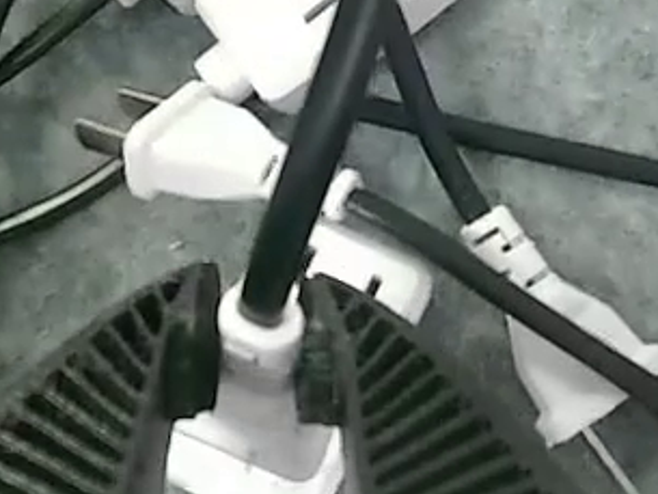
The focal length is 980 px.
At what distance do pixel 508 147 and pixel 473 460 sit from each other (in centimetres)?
9.8

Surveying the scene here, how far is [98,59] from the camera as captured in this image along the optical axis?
203mm

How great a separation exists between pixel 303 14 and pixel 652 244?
0.253 ft

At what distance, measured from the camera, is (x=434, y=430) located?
0.345 feet

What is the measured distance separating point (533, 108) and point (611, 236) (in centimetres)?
2.8

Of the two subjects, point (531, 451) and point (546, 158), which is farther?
point (546, 158)

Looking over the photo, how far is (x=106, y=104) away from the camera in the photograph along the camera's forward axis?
202 millimetres

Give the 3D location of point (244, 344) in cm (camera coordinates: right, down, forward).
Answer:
(-1.0, 1.2, 12.2)

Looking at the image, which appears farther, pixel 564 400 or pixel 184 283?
pixel 564 400

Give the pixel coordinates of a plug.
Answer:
(259, 341)

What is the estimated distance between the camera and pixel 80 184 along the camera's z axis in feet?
0.644

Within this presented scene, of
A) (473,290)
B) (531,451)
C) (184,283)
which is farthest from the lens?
(473,290)

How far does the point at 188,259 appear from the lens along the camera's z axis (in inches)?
7.64

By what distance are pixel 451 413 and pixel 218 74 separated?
9.3 centimetres

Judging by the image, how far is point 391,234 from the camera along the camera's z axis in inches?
6.69

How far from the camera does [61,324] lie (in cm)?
19.7

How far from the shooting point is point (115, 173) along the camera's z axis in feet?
0.644

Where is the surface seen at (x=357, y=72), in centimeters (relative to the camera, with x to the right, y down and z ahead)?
(0.3, -2.0, 10.9)
